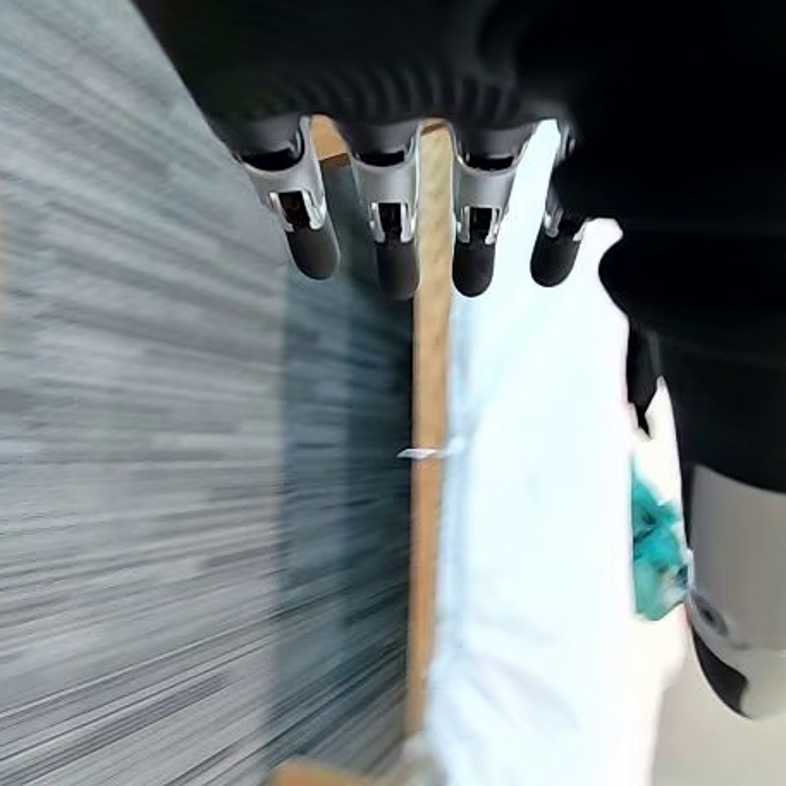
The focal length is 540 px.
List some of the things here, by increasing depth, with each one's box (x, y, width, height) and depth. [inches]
- white bed sheet: [427, 124, 256, 662]; 30.1 in
- teal cloth: [631, 463, 57, 158]; 33.8 in
- wooden bed frame: [273, 119, 181, 667]; 35.7 in

